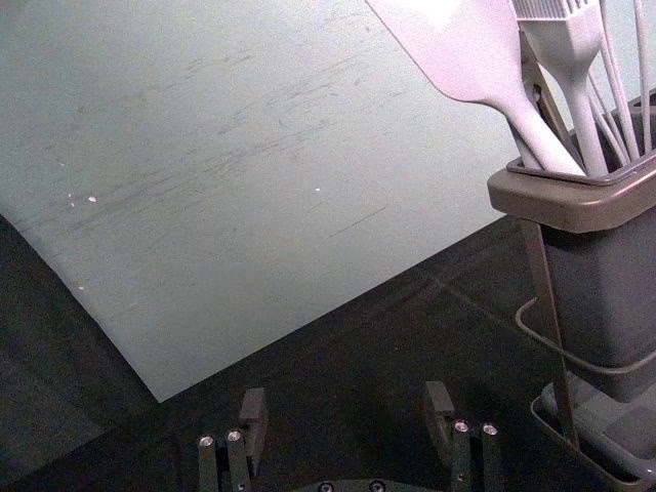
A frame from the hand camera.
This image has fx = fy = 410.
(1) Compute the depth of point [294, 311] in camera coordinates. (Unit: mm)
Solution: 749
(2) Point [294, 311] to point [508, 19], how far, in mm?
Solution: 654
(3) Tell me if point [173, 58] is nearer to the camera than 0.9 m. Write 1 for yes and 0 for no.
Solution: 1
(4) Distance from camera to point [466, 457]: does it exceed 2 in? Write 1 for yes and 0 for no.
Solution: 1
